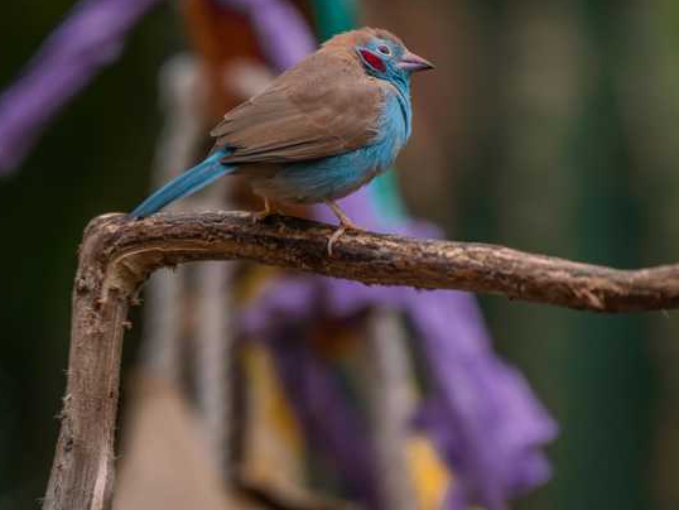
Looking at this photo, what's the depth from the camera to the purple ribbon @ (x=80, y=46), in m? 0.826
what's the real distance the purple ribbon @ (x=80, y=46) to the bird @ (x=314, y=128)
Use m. 0.240
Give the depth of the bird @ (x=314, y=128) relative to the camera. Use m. 0.608
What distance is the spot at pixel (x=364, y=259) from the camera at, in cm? 53.8
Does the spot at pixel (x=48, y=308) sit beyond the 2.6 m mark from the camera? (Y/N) N
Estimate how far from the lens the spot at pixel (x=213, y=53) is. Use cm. 79.9
